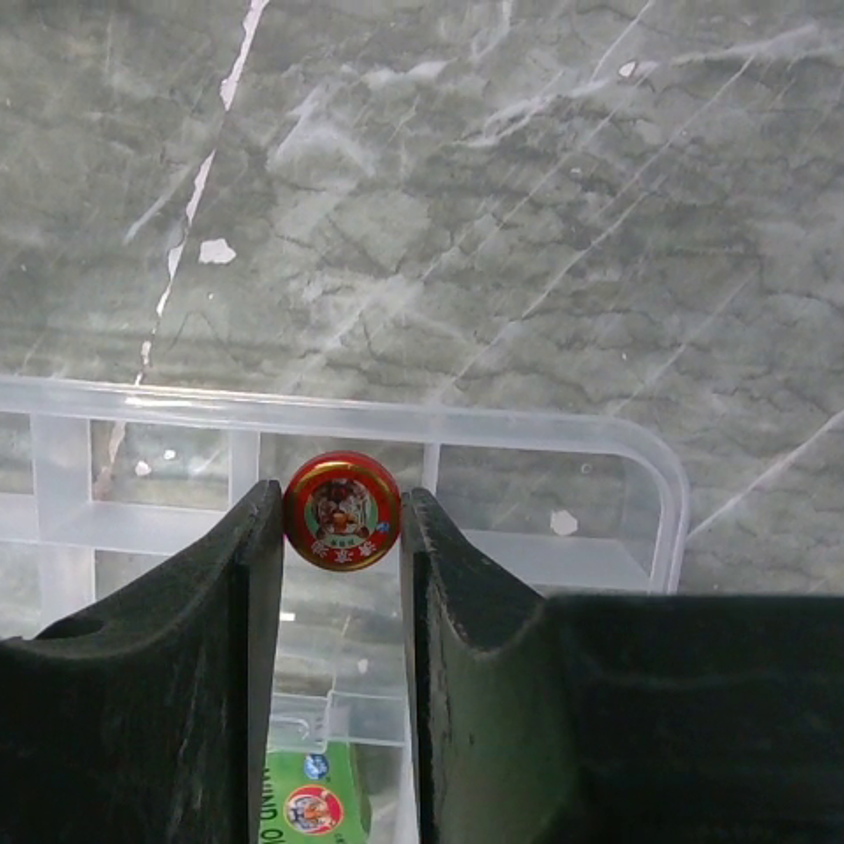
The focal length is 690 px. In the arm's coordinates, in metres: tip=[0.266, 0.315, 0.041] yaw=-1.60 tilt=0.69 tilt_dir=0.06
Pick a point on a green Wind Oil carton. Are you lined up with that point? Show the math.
Green Wind Oil carton: pixel (315, 800)
Going straight down, the gripper lands at: (359, 495)
Gap right in the image ≈ -0.013 m
Gap up in the image ≈ -0.085 m
Image right, in the arm's axes = (cos(yaw), sin(yaw)) = (cos(-1.60), sin(-1.60)) = (-0.029, -1.000)
Image up, in the arm's axes = (-sin(yaw), cos(yaw)) = (1.000, -0.029)
Move = gap right · image right + gap up · image up = -0.013 · (-0.029, -1.000) + (-0.085) · (1.000, -0.029) = (-0.085, 0.015) m
New position = tip + move = (0.266, 0.315) + (-0.085, 0.015) = (0.181, 0.330) m
Length of the move = √((-0.085)² + 0.015²) = 0.086 m
Lined up (within 0.02 m)? 0.086 ≥ 0.02, so no
